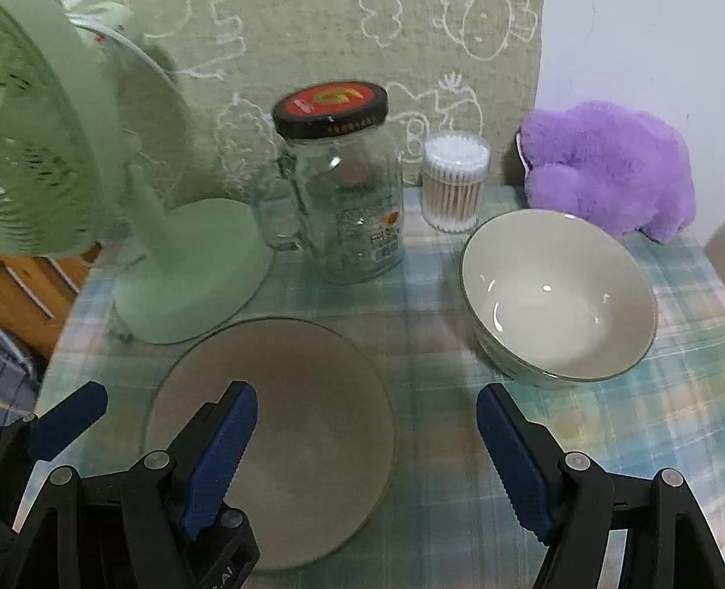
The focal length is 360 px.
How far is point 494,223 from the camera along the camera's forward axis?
0.212 metres

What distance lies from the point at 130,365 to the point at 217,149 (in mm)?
223

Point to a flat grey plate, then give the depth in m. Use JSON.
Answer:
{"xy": [311, 420], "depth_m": 0.179}

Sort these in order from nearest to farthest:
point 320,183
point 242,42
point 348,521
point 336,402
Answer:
point 348,521
point 336,402
point 320,183
point 242,42

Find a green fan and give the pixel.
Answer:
(20, 140)

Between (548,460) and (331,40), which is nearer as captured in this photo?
(548,460)

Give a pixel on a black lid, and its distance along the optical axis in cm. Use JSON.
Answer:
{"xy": [331, 110], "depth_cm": 17.9}

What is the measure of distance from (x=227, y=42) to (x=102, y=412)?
0.294 m

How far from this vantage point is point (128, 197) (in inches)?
8.69

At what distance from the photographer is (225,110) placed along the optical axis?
0.290 metres

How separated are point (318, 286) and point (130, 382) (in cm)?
17.6

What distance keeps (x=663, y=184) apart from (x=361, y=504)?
1.158 feet

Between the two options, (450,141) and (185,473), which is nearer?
(185,473)

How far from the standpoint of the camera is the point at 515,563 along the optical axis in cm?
14.5

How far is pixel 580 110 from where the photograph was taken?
10.13 inches

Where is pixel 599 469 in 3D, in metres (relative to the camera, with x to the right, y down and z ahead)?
(0.056, 0.042, 0.064)

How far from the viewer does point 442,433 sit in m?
0.202

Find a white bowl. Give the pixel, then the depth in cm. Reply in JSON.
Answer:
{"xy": [559, 297], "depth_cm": 22.2}

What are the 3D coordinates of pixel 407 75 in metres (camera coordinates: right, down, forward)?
(0.039, -0.192, 0.272)

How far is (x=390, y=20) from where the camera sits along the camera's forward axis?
0.760ft

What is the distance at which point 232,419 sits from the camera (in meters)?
0.093

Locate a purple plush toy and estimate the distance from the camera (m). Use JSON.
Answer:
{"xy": [608, 169], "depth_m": 0.247}
